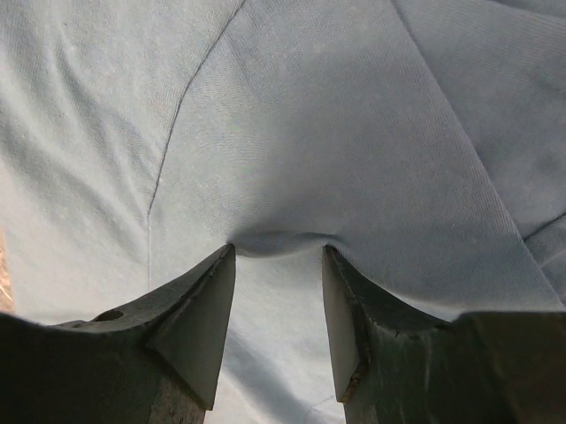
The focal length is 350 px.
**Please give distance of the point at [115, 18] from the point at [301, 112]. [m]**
About 0.068 meters

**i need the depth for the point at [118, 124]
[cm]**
About 14.2 centimeters

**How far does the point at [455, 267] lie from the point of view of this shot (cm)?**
About 13.8 centimeters

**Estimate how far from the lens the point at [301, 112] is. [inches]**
About 4.7 inches

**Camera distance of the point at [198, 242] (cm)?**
About 16.7 centimeters

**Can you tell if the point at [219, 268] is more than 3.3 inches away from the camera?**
Yes

